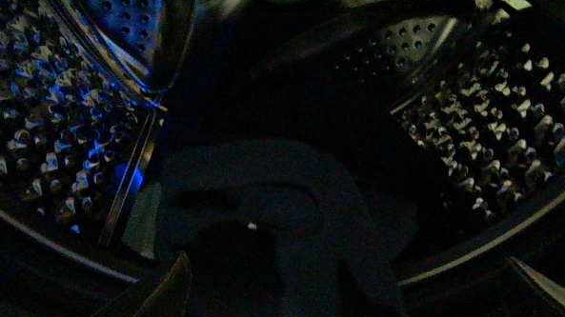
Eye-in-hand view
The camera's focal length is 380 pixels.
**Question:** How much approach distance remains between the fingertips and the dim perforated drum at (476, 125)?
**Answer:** 13.3 in

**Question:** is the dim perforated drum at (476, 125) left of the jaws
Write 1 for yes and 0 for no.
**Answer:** 0

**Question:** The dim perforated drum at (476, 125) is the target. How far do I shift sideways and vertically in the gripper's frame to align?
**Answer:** right 7.4 in and down 3.0 in

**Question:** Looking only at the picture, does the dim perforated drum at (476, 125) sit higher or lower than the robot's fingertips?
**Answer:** higher

